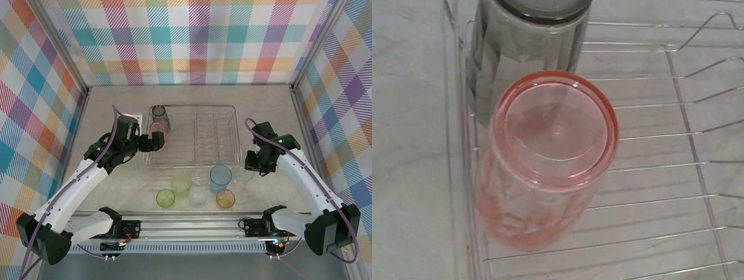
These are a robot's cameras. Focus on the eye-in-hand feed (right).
Prompt: What's the distance from my viewpoint to the pink cup at pixel (x=544, y=161), in m? A rough figure will do. Just the number.
Response: 0.17

Prompt: The grey cup at pixel (x=535, y=3) and the point at (x=449, y=128): which one is nearer to the camera?
Response: grey cup at pixel (x=535, y=3)

Prompt: From this vantage point, how far off is the point at (x=726, y=272), in m? A rough figure will do. Just the number.
Response: 0.34

Prompt: Taking depth into account, what's the distance between the point at (x=694, y=41) and the point at (x=449, y=128), in m? A rough figure will do. Just the number.
Response: 0.29

Prompt: Estimate, in the real 3D scene, the distance from the pink cup at pixel (x=544, y=161) to the grey cup at pixel (x=535, y=3). In m, please. A rough figure will do. Just the number.
Response: 0.09

